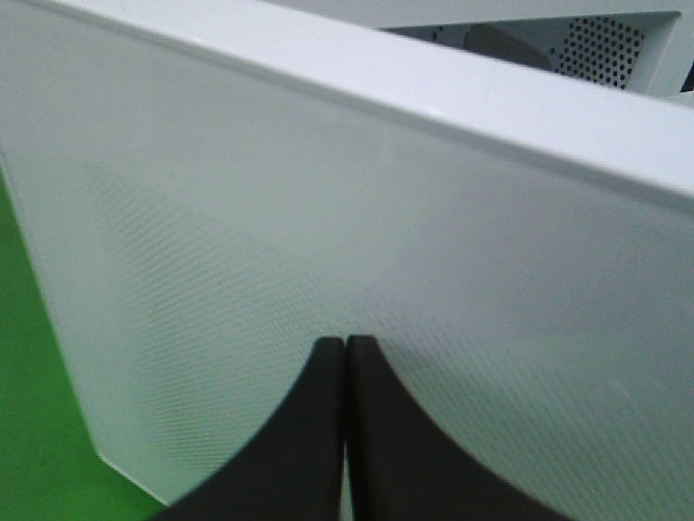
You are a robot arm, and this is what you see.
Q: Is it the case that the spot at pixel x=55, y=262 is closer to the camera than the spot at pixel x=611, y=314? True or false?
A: False.
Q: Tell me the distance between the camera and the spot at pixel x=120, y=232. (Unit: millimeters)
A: 157 millimetres.
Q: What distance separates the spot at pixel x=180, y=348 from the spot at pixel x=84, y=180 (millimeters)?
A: 61 millimetres.
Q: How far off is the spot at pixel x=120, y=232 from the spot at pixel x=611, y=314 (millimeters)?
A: 129 millimetres.
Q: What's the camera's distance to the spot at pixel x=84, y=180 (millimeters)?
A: 152 millimetres.
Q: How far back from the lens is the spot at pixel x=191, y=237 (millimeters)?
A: 140 millimetres.
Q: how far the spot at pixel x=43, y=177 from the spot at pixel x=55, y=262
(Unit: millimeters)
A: 39 millimetres.
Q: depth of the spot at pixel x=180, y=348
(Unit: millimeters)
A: 176 millimetres.
